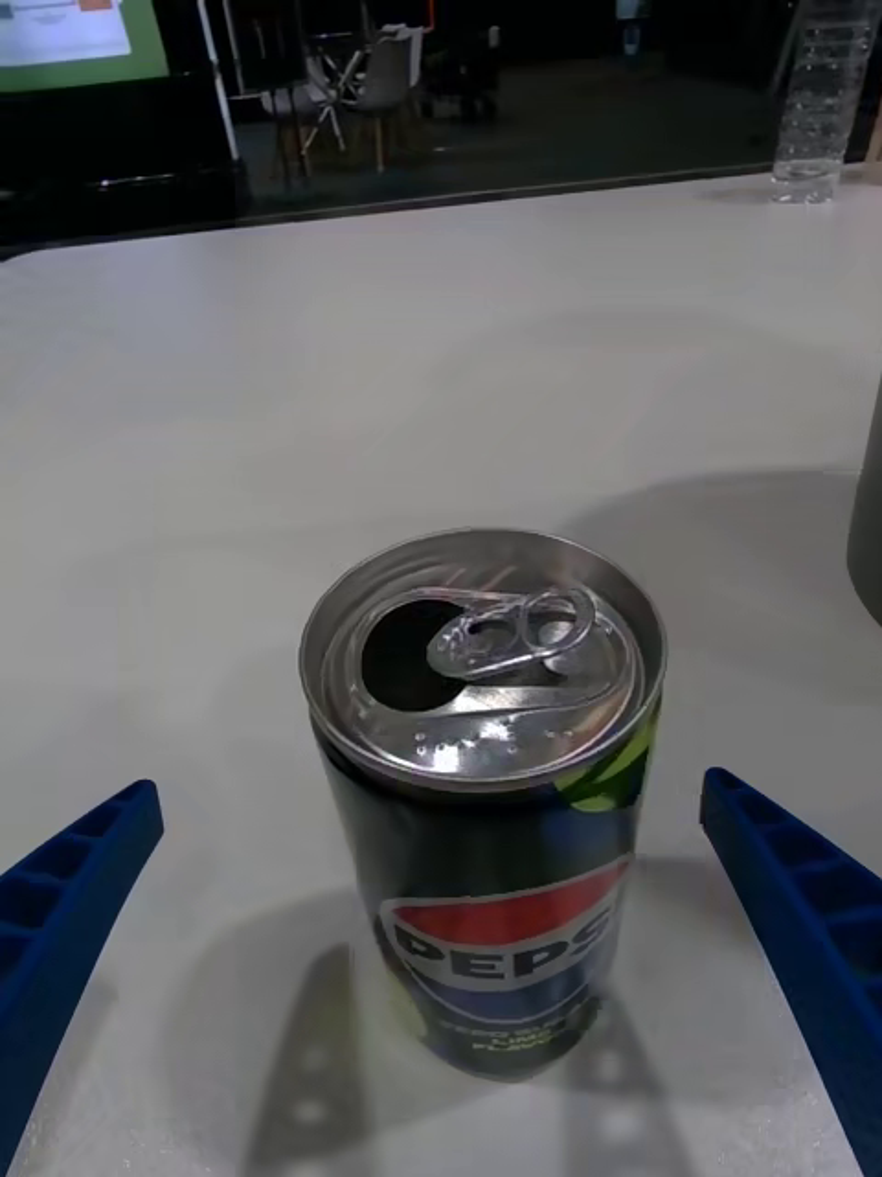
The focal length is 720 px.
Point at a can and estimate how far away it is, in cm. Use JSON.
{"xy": [484, 791], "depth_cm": 8.7}
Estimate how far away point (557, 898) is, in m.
0.104
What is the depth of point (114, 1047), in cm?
16.1
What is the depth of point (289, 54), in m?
3.756
